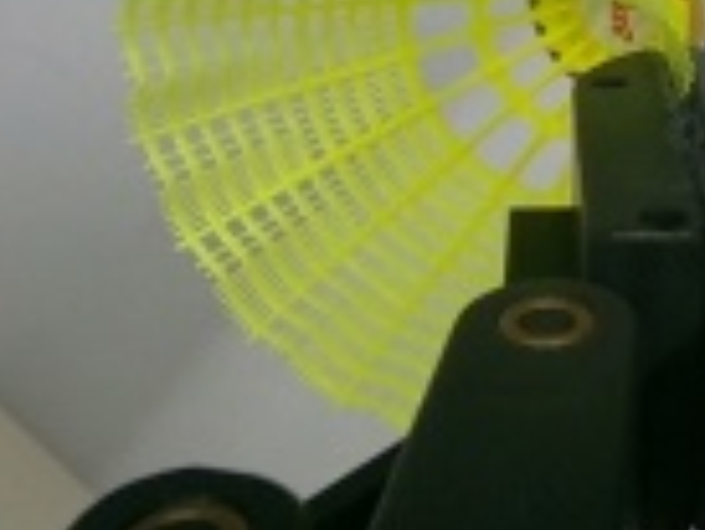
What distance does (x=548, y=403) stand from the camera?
0.234ft

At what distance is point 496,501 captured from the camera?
64 mm

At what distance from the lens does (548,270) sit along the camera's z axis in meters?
0.097

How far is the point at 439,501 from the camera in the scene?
0.210ft

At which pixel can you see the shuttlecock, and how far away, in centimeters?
(362,141), 16.8 centimeters

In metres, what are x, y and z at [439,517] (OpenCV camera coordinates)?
(0.005, 0.014, 0.063)

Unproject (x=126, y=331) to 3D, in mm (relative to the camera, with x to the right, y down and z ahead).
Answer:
(-43, 13, 240)

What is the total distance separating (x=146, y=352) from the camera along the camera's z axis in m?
0.239

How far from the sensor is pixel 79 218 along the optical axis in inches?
9.54

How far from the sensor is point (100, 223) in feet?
0.794

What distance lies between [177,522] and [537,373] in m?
0.024

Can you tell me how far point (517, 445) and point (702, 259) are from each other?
0.087 feet

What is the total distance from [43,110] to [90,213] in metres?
0.023

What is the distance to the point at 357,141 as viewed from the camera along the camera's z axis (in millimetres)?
168
